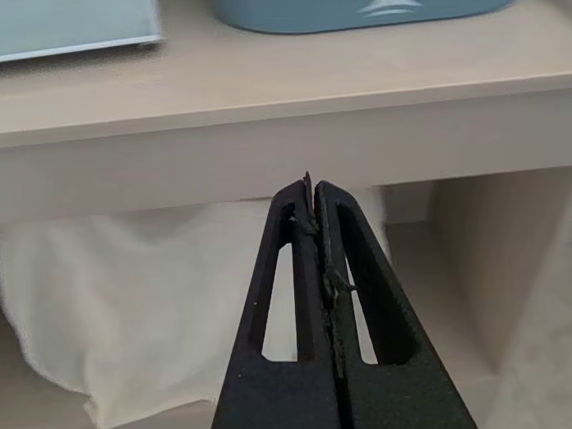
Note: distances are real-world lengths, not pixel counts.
Straight-line distance, the point at <76, 32> to the point at <74, 44>: 12 mm.
The direct distance between the point at <171, 9> and the point at <440, 62> works out to 291 mm.
A string stretched from the point at <16, 311> to the point at <465, 265> would measure 656 mm.
Comparing how far the point at <465, 265> and the point at <74, 44> are from the camera, the nearer is the point at <74, 44>.
Measured from the camera, the point at <440, 62> is 463 mm away.
